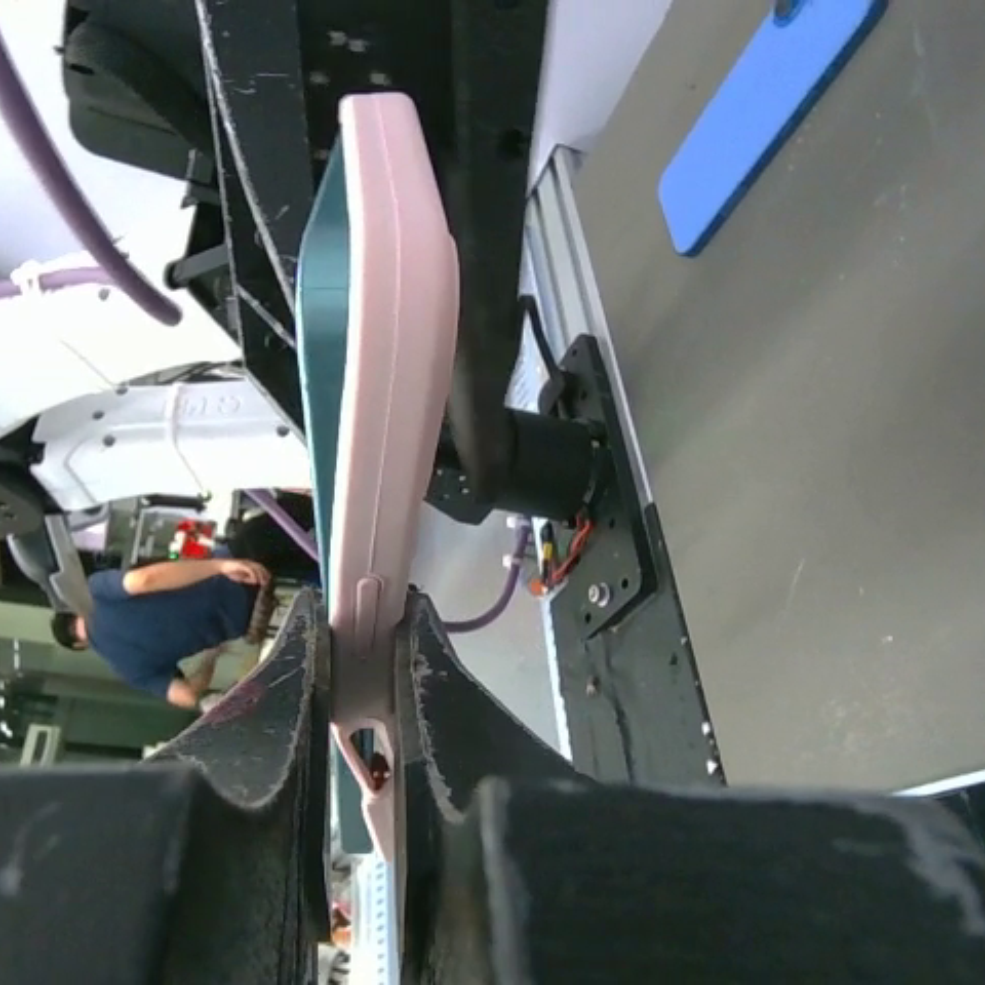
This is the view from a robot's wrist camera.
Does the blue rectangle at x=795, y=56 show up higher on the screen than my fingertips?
yes
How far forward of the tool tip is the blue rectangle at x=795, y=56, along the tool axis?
32.2 centimetres
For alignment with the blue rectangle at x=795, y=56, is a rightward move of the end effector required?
yes
